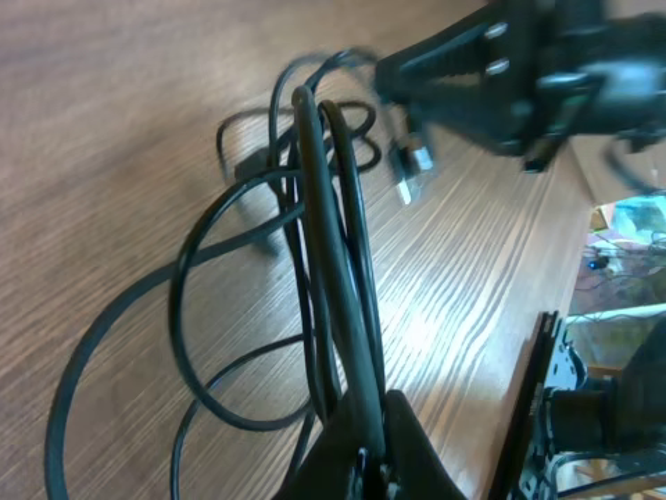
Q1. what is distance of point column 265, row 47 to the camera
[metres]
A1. 0.333 m

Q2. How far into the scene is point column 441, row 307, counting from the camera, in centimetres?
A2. 41.4 cm

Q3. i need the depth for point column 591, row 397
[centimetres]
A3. 42.8 cm

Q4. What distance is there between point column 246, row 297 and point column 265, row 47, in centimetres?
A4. 18.3 cm

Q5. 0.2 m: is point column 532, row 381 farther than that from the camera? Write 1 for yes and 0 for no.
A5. 1

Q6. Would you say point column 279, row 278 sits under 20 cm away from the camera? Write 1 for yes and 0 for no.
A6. 0

